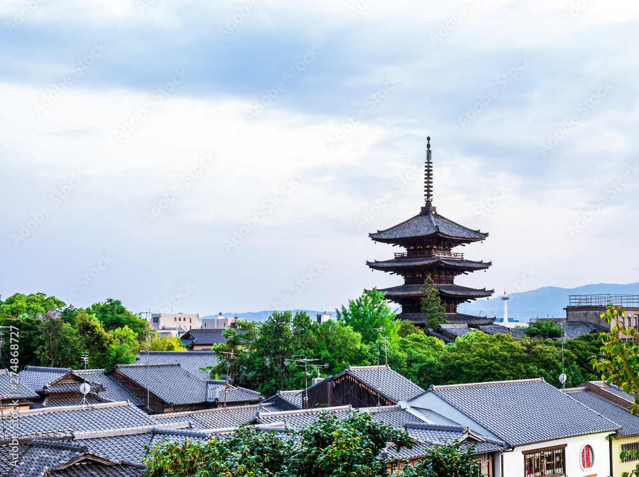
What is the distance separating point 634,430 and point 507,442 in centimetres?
884

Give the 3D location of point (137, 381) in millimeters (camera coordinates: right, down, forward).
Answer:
(-10004, 7832, 37344)

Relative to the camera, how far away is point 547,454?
25.8 metres

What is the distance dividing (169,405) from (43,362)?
20.9 meters

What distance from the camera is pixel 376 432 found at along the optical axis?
36.7 ft

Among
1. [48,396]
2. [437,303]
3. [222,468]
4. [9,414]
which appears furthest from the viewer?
[437,303]

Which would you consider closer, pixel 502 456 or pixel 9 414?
pixel 9 414

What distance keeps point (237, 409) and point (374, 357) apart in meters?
14.4

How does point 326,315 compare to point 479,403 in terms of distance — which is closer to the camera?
point 479,403

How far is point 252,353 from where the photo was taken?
40125mm

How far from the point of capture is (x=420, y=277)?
6825 cm

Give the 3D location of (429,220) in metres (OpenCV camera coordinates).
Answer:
(11.03, -1.83, 68.56)

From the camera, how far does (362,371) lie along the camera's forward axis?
31.3 meters

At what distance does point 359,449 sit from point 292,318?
30.6 m

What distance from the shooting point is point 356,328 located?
52.0 m

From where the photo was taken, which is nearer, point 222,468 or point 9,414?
point 222,468

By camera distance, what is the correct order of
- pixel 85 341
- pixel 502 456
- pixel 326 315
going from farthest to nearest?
1. pixel 326 315
2. pixel 85 341
3. pixel 502 456

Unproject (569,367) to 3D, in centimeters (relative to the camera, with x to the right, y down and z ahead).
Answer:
(1481, 766, 4031)

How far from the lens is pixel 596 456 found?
27594mm

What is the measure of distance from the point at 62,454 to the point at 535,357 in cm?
3108

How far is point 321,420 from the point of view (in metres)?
11.0

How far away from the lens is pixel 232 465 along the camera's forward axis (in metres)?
9.77

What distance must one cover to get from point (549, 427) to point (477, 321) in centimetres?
3961
